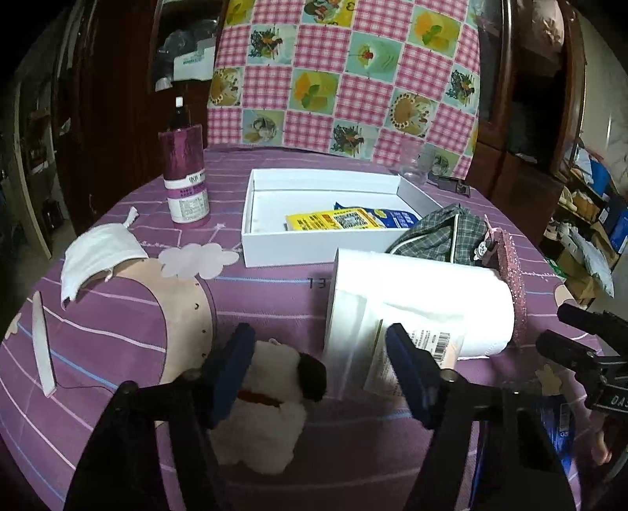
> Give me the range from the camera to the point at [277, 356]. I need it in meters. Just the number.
0.129
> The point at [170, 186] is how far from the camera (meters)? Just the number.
0.243
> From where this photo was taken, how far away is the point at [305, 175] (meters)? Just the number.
0.379
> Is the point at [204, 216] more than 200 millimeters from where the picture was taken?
yes
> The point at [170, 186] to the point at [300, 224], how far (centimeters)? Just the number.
17.0
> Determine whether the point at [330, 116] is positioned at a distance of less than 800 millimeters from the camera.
yes
